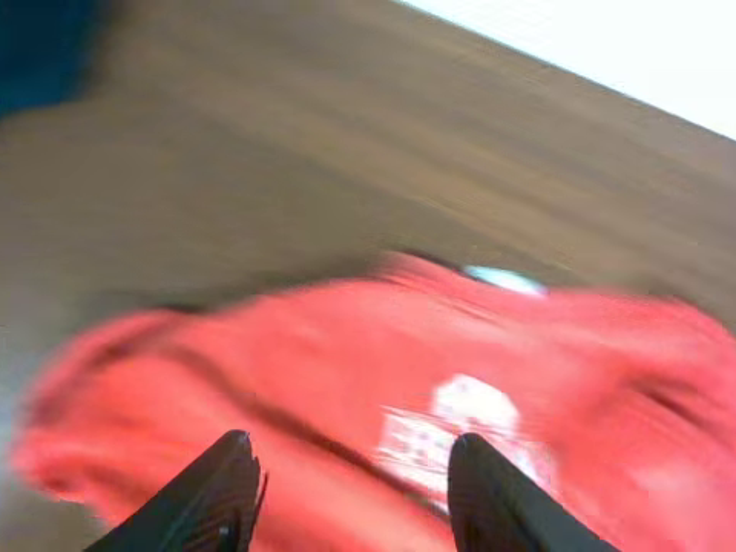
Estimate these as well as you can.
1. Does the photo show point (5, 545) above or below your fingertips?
In the photo, point (5, 545) is below the fingertips.
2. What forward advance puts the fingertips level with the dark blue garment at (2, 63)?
Close to 315 millimetres.
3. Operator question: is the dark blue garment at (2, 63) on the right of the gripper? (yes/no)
no
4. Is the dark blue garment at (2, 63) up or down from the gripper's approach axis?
Move up.
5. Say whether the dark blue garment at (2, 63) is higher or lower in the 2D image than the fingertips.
The dark blue garment at (2, 63) is higher in the 2D image.
